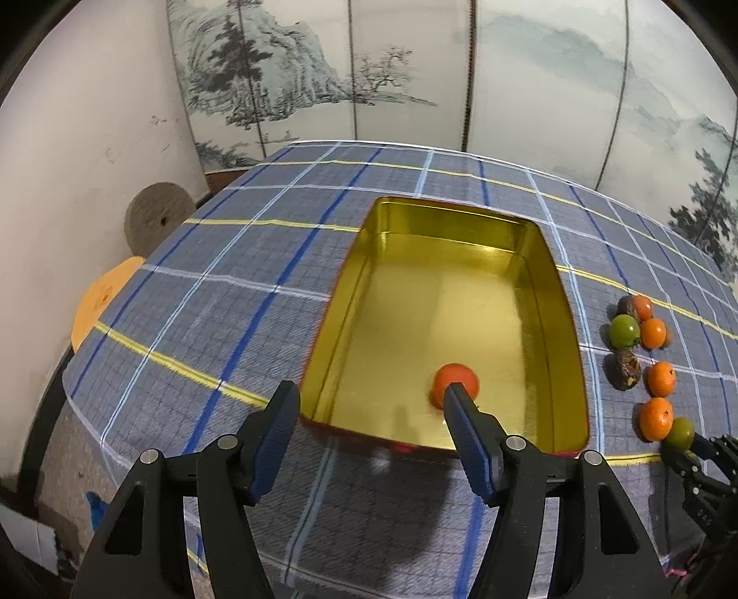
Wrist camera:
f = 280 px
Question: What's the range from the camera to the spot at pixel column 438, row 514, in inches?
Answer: 5.5 inches

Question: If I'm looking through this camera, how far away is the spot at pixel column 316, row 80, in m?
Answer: 0.863 meters

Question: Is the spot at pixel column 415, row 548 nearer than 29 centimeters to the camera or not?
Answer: yes

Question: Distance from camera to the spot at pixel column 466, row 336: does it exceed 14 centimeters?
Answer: yes

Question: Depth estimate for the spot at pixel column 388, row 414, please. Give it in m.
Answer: 0.185 meters

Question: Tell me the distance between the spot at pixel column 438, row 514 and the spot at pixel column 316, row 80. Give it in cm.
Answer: 132.7 centimeters

